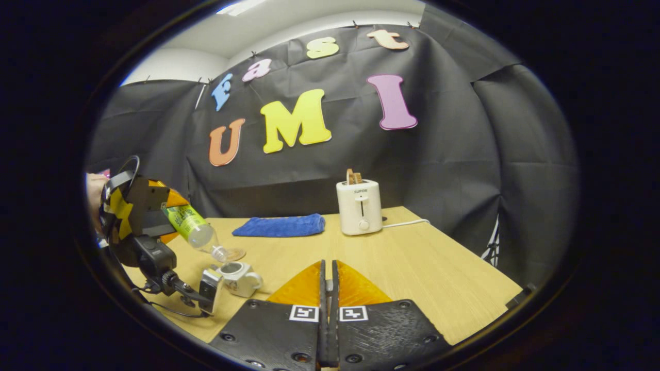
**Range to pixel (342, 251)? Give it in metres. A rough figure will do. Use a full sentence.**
In this image, the depth of pixel (342, 251) is roughly 0.38 metres.

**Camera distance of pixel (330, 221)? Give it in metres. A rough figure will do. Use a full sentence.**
By my estimate, pixel (330, 221) is 0.63 metres from the camera.

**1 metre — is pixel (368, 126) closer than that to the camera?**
yes

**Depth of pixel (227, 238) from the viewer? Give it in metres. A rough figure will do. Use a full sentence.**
The camera sees pixel (227, 238) at a depth of 0.49 metres.

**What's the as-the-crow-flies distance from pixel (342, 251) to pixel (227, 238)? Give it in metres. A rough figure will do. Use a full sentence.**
From pixel (342, 251) to pixel (227, 238) it is 0.43 metres.

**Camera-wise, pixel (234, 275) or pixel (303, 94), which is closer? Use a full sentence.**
In this photo, of pixel (234, 275) and pixel (303, 94), the one closer to the camera is pixel (234, 275).

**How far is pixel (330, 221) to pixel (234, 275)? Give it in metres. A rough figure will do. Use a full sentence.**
Between pixel (330, 221) and pixel (234, 275), the distance is 0.47 metres.

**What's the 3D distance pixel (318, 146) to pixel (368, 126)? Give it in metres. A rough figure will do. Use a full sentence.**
As the crow flies, pixel (318, 146) to pixel (368, 126) is 0.23 metres.

